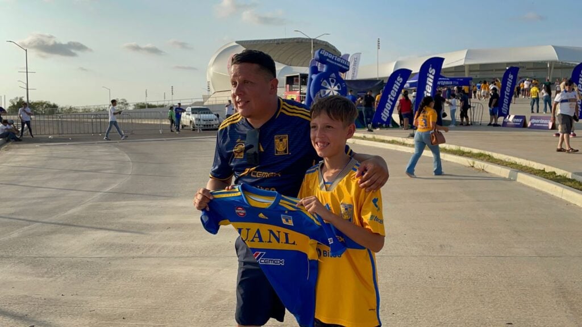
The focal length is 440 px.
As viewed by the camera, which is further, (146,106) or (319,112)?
(146,106)

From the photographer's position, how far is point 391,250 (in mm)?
4961

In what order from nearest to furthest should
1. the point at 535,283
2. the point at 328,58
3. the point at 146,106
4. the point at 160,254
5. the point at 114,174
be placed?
the point at 535,283 < the point at 160,254 < the point at 114,174 < the point at 328,58 < the point at 146,106

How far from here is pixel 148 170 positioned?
11672 millimetres

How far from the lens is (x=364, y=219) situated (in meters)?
2.01

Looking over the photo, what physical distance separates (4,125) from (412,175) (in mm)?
18987

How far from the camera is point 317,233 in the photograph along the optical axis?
2072mm

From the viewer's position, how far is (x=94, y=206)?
7523 mm

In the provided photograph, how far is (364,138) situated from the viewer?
18.0m

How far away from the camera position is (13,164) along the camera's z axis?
12.9 m

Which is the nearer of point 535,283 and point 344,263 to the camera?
point 344,263

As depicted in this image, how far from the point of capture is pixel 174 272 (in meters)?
4.43

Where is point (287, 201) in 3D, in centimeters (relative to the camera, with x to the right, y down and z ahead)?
(-2, 18, 212)

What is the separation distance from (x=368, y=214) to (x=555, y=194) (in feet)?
22.0

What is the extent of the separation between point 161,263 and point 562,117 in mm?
10487

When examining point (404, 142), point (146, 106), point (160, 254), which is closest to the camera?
point (160, 254)

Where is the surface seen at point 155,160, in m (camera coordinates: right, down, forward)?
(-4.19, -0.08, 13.71)

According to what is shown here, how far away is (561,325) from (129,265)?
3.93 m

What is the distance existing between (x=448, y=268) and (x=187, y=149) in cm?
1408

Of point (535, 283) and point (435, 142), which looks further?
point (435, 142)

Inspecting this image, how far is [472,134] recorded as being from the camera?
59.7ft

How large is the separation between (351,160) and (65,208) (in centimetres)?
678

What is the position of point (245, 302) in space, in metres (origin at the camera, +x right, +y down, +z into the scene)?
(-0.24, 0.73, 2.32)
